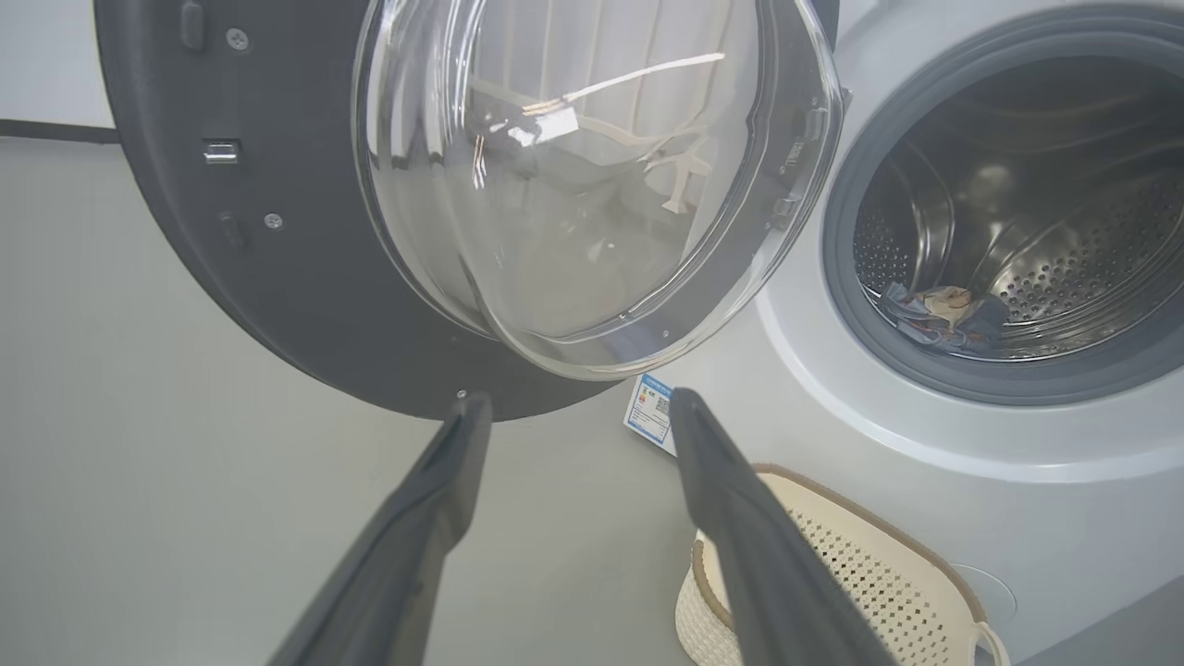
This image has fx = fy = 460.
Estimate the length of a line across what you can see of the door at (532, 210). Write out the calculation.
Real size ~ 35.1 cm
Edge pixels: (151, 210), (812, 210)
Size in the image = 812 - 151 = 661 px
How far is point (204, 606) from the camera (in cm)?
40.8
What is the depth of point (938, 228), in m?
0.66
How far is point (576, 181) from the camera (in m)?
0.22
